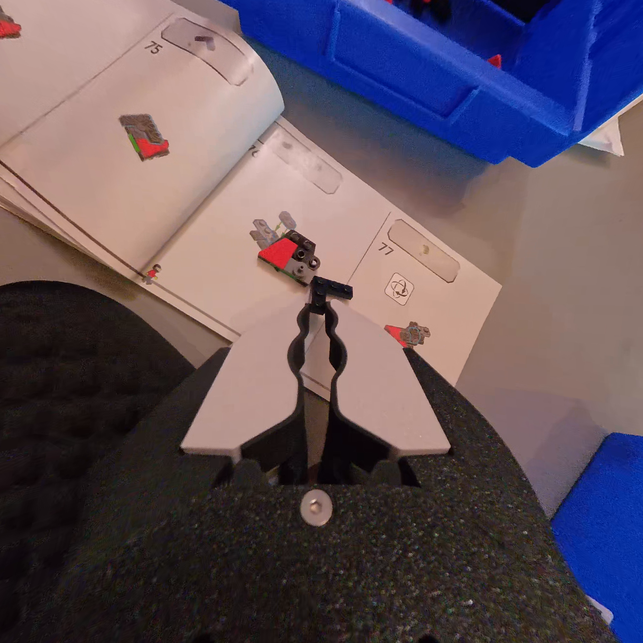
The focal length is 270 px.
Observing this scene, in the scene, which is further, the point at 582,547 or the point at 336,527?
the point at 582,547

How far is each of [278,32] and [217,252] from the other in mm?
125

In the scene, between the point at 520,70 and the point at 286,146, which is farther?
the point at 520,70

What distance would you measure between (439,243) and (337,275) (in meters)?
0.076

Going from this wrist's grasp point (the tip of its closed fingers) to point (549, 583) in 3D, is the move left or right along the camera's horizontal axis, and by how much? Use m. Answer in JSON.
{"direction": "right", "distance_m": 0.039}

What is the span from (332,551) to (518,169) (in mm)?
265

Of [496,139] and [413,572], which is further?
[496,139]

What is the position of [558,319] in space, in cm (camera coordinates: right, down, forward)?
(17.3, -0.2, 19.7)

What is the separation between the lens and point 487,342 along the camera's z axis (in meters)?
0.180

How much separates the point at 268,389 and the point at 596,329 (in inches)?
10.14

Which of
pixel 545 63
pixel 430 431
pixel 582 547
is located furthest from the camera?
pixel 545 63

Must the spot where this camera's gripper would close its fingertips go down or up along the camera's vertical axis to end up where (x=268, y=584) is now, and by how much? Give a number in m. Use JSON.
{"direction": "down", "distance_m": 0.050}

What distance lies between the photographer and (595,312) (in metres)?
0.206

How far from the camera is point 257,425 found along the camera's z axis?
6.9 centimetres

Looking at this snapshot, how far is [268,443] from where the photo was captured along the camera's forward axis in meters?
0.067

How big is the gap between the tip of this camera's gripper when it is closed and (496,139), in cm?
14.8

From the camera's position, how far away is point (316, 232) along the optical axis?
16.0 centimetres

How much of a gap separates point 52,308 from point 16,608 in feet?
0.361

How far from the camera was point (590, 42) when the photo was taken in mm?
153

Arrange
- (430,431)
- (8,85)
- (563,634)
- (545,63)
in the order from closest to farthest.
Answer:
(563,634) → (430,431) → (8,85) → (545,63)

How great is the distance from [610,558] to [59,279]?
0.311 metres

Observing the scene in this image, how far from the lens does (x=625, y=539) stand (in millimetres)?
144

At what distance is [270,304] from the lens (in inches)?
5.84

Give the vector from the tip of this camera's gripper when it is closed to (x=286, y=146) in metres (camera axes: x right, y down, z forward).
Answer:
(-0.019, -0.094, 0.016)

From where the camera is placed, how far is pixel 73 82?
13.3cm

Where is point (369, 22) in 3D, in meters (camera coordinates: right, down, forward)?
(0.022, -0.137, 0.123)

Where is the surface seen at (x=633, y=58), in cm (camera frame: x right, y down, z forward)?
(14.8, -12.5, 12.8)
